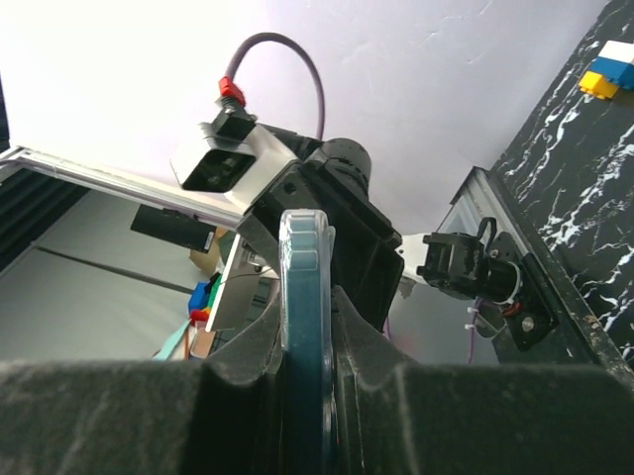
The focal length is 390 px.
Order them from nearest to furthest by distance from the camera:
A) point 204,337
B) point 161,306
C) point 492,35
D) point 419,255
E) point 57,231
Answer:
point 419,255 → point 492,35 → point 204,337 → point 161,306 → point 57,231

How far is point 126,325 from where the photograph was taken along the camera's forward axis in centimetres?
288.5

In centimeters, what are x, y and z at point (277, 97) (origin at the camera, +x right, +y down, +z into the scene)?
(-7.5, -27.3, 73.3)

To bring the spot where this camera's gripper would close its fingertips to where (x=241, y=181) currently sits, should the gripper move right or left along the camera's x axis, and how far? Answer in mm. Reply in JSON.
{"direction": "left", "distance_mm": 51}

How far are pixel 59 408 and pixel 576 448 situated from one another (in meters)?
0.041

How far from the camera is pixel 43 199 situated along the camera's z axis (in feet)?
10.248

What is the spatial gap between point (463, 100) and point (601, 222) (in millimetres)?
352

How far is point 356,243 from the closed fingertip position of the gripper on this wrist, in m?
0.109

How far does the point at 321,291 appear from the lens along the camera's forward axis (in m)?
0.091

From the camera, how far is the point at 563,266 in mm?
494

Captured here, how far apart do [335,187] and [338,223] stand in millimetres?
25

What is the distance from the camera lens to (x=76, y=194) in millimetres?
3531

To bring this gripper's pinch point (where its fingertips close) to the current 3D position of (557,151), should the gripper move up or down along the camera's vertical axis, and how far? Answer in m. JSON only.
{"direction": "up", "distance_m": 0.152}

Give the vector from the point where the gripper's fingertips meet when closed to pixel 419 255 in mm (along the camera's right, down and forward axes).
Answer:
(144, 0, 396)

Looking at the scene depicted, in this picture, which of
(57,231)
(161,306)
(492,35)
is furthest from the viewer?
(57,231)

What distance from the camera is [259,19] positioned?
655mm

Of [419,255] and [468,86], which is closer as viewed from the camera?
[419,255]

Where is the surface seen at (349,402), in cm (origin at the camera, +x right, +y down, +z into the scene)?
(0.5, 2.7, 6.4)

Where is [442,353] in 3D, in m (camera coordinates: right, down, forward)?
(0.228, 0.206, 0.709)

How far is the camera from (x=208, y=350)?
242.9cm

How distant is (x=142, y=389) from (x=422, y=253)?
1.759ft

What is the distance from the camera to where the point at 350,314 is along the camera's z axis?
11.0 centimetres

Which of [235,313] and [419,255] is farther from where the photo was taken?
[235,313]

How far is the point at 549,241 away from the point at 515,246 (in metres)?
0.069

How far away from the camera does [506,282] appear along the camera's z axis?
54.4 cm

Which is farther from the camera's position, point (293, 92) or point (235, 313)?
point (235, 313)

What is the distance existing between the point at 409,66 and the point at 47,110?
2.373 feet
